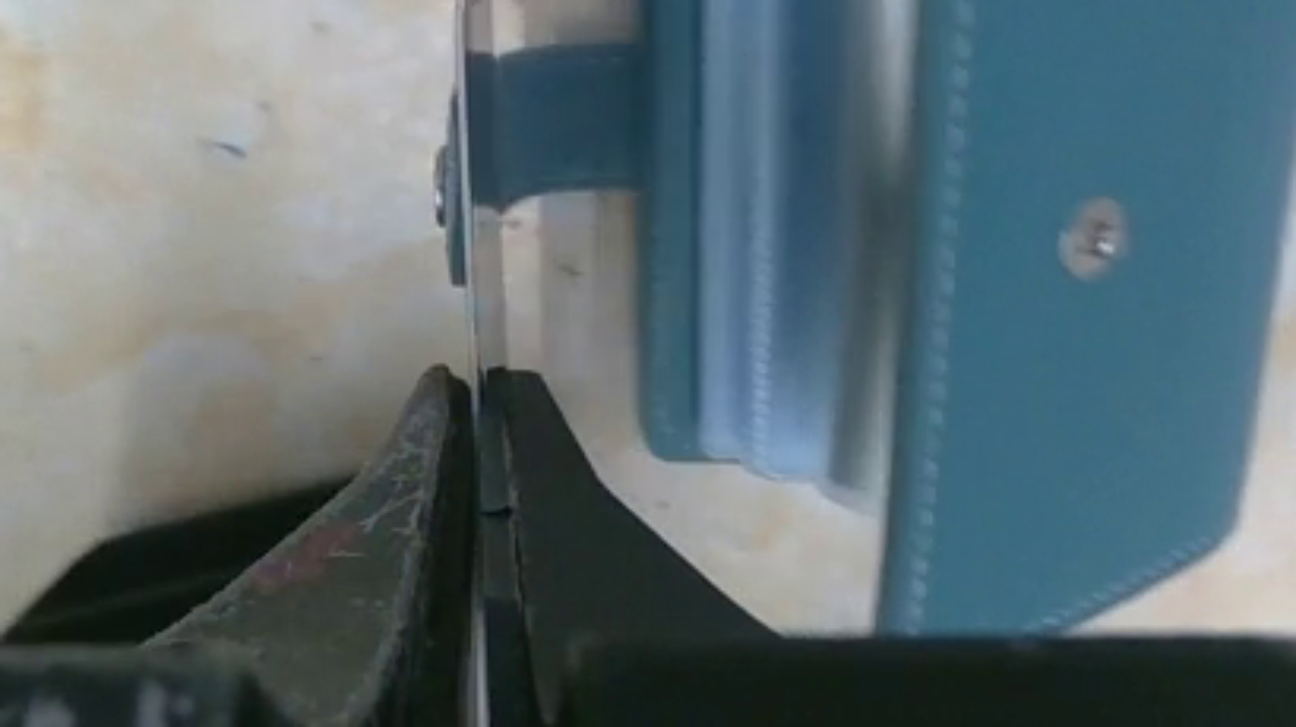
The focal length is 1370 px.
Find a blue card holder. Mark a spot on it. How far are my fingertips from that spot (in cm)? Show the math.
Where the fingertips would meet: at (489, 394), depth ≈ 14.9 cm
Blue card holder: at (940, 118), depth ≈ 13.7 cm
Ahead = object depth - fingertip depth = 13.7 - 14.9 = -1.2 cm
Right of the fingertips ≈ 4.5 cm
Down from the fingertips ≈ -2.9 cm
Total distance = √(ahead² + right² + down²) = √((-1.2)² + 4.5² + (-2.9)²) = 5.5 cm
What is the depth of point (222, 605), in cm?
8.5
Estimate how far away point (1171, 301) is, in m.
0.160
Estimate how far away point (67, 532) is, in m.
0.230
